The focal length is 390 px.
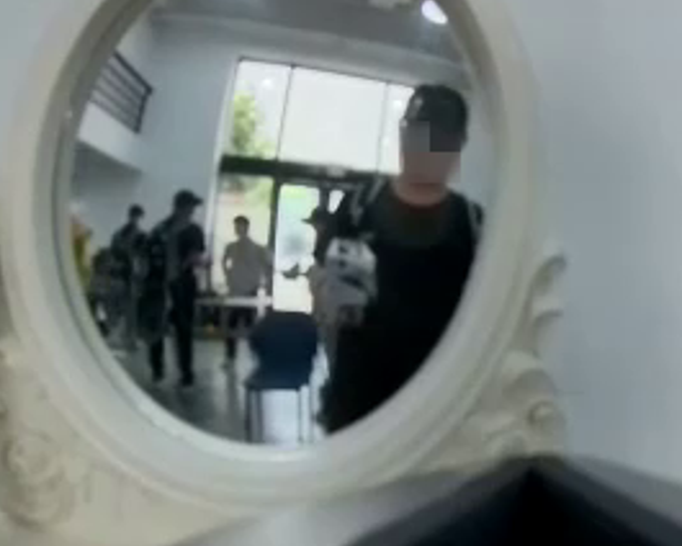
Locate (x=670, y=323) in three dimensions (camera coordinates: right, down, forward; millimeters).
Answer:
(460, 81, 416)

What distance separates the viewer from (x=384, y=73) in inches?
15.91

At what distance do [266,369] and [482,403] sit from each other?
0.726 ft

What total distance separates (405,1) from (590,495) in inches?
19.16

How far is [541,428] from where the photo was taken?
14.87 inches

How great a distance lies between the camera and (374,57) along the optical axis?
404 millimetres

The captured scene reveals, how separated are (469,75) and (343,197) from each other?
19.2 cm

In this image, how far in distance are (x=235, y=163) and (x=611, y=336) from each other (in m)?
0.489

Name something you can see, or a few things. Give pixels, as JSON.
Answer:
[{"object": "mirror", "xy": [279, 160]}]

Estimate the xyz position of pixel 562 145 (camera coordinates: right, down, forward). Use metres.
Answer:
(0.256, -0.161, 0.403)

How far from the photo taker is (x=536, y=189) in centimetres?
36.0

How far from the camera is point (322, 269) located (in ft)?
1.352

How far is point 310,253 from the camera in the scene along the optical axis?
41.3 centimetres

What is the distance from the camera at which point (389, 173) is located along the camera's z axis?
1.334 feet

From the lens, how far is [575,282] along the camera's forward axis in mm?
409
